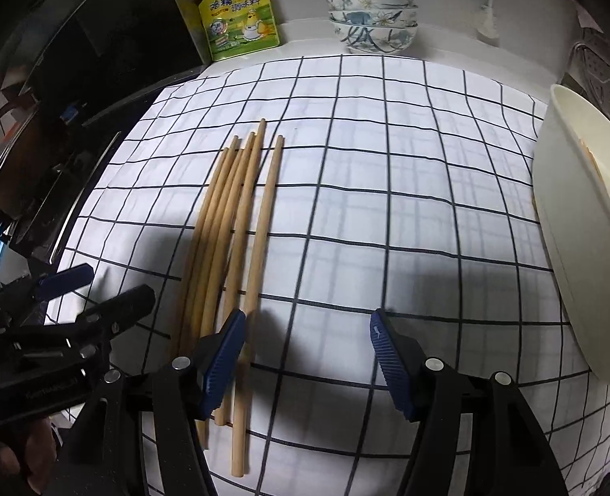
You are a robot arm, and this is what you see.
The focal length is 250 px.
The camera is separated from point 139,281 by 16 cm.
By my estimate, point 413,291 is 13 cm from the camera.
Along the camera's viewing axis, point 211,141 is 21 cm out.
Seen from the camera, point 240,274 lies at a depth of 15 cm.
Of point 334,122 and point 204,270, the camera is closer to point 204,270.
The range from the camera to point 129,91 is 35 cm.
Taking depth into account, point 413,291 and point 240,274 are 10 cm apart.
